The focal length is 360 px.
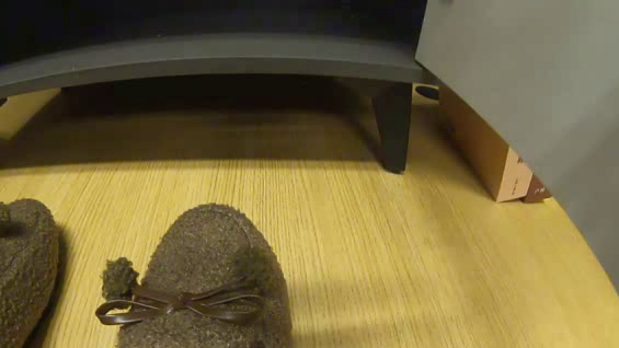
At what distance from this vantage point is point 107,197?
0.281 m

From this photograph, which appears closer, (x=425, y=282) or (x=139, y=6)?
(x=425, y=282)

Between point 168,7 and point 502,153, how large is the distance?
0.485 meters

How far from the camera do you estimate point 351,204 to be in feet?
1.031

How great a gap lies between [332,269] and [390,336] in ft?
0.234

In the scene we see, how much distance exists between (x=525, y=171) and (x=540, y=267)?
0.390ft

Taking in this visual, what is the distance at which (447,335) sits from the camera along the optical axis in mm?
210

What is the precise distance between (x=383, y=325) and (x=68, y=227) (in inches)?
10.65

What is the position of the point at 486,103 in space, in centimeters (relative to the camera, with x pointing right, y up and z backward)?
(10.7, 5.1, -18.8)

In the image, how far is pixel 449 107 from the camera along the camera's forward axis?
1.413 feet

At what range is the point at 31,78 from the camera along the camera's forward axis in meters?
0.217

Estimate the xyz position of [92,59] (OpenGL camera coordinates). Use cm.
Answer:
(-17.9, 11.9, -24.2)

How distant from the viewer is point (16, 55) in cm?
28.8

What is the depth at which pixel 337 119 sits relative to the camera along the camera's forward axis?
44.3 centimetres

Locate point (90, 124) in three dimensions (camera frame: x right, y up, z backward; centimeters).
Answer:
(-28.1, 8.4, -38.8)

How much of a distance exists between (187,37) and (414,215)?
10.99 inches

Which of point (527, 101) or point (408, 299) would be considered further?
point (408, 299)

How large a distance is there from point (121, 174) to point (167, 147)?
0.065 meters

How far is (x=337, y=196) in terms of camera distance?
12.64 inches

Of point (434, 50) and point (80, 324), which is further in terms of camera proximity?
point (434, 50)

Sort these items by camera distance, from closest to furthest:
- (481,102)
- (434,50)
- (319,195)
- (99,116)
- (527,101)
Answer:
(527,101) < (481,102) < (434,50) < (319,195) < (99,116)

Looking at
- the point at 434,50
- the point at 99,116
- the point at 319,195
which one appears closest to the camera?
the point at 434,50

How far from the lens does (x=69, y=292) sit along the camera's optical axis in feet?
0.636
